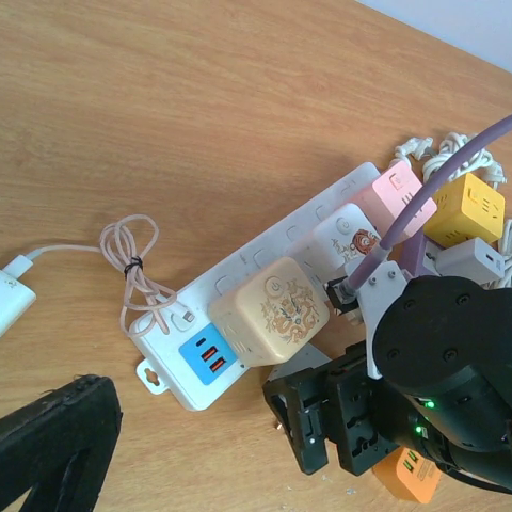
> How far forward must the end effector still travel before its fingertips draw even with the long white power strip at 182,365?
15.3 centimeters
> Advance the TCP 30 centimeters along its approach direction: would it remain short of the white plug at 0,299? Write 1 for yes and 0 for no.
0
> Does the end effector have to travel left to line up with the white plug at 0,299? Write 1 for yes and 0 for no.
1
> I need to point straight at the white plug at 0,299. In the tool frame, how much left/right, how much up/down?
18.8 centimeters left, 6.1 centimeters down
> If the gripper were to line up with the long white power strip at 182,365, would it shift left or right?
left
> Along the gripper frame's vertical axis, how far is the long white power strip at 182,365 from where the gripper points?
12.4 centimeters down
